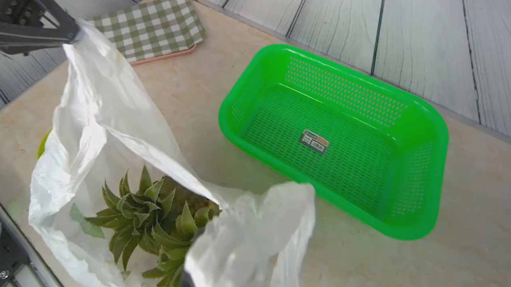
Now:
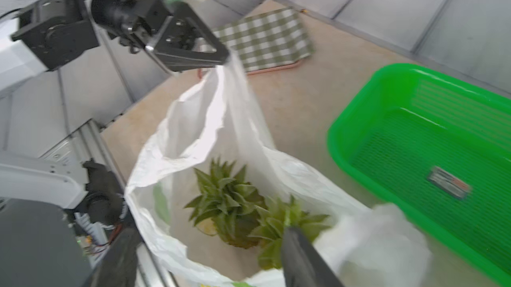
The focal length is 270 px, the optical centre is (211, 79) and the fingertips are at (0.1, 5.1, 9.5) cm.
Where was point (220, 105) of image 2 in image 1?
[88, 92]
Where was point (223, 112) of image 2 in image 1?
[95, 100]
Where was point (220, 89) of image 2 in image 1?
[79, 74]
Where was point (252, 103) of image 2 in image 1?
[133, 88]
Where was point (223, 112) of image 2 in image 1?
[95, 100]
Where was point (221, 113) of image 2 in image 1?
[93, 102]
